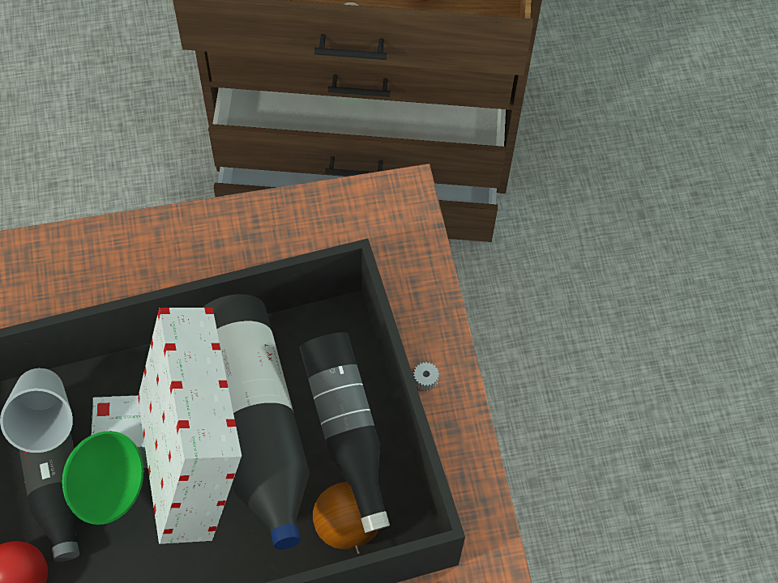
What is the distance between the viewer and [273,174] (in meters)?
2.65

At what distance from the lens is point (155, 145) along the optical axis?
2.69 metres

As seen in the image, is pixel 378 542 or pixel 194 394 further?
pixel 378 542

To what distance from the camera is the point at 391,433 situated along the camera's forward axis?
1688mm

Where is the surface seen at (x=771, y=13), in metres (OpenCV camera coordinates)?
(0.821, -0.598, 2.875)

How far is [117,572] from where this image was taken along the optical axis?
160.1cm

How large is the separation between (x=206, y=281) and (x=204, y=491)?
313 mm

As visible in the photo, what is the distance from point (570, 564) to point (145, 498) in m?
0.94

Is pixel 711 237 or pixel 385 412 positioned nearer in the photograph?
pixel 385 412

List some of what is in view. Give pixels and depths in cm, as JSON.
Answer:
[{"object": "cup", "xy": [36, 412], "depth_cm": 161.5}, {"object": "box", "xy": [187, 425], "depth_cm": 140.7}]

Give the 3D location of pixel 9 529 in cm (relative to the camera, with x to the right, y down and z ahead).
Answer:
(-46.0, 28.8, 162.3)

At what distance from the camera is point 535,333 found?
2523mm

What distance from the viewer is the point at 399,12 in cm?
195.6

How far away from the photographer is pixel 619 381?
97.69 inches

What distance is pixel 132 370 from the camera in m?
1.72

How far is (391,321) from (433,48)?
0.57 meters

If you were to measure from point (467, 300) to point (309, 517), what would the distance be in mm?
982

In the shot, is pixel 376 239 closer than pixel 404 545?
No
